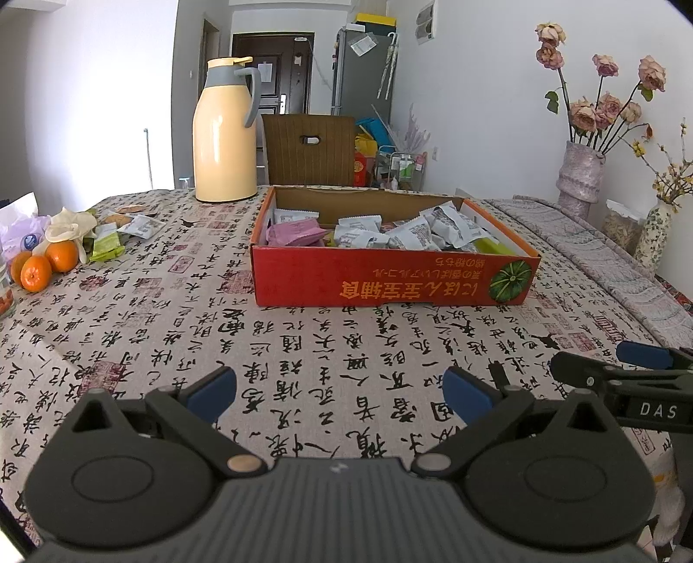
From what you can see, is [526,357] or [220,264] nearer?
[526,357]

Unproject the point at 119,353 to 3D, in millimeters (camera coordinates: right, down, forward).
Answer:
(-203, 58, 243)

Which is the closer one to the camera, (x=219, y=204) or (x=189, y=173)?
(x=219, y=204)

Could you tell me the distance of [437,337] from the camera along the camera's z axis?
305mm

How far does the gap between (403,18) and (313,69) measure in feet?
6.845

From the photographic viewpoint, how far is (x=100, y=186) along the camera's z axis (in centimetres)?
232.0

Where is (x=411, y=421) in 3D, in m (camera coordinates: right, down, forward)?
(0.052, 0.096, 0.220)

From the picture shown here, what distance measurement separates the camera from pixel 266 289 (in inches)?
12.31

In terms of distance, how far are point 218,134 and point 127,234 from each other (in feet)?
0.845

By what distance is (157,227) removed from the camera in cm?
48.8

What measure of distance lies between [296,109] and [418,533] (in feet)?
16.392

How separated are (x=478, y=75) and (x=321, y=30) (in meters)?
3.586

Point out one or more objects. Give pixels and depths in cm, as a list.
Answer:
- red cardboard snack box [390,282]: 32.2 cm

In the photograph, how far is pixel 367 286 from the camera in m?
0.322

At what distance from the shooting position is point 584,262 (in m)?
0.481

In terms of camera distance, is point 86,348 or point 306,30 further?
point 306,30

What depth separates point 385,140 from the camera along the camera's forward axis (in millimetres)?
2508

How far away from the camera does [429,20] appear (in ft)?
5.398
